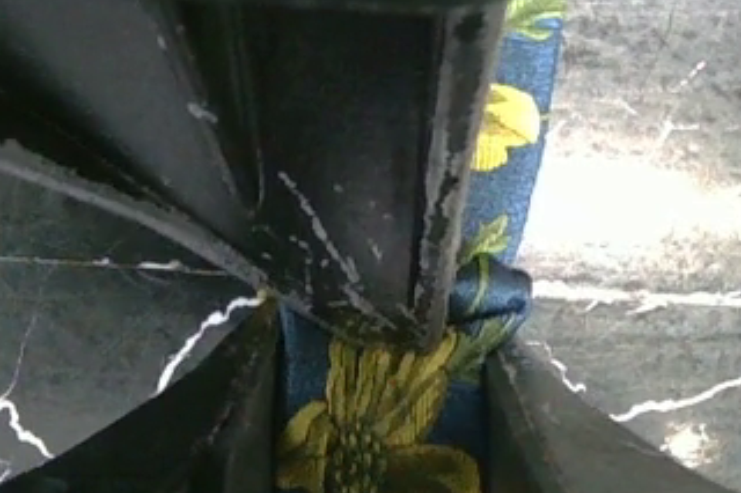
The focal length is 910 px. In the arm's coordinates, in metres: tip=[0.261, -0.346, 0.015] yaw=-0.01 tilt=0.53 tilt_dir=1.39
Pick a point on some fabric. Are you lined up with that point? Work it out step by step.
Fabric: pixel (373, 471)
Going straight down, the gripper lands at: (387, 329)
Error right in the image: about -0.004 m
Error up in the image: about -0.008 m
Image right, in the arm's axes = (cos(yaw), sin(yaw)) = (cos(-0.01), sin(-0.01)) = (1.000, -0.010)
Image up, in the arm's axes = (-sin(yaw), cos(yaw)) = (0.010, 1.000)
Move = error right * image right + error up * image up = -0.004 * (1.000, -0.010) + (-0.008) * (0.010, 1.000) = (-0.004, -0.008) m
Target = tip + move = (0.261, -0.346) + (-0.004, -0.008) = (0.257, -0.354) m
Distance to move = sqrt((-0.004)^2 + (-0.008)^2) = 0.009 m
Lined up (within 0.02 m)? 0.009 < 0.02, so yes
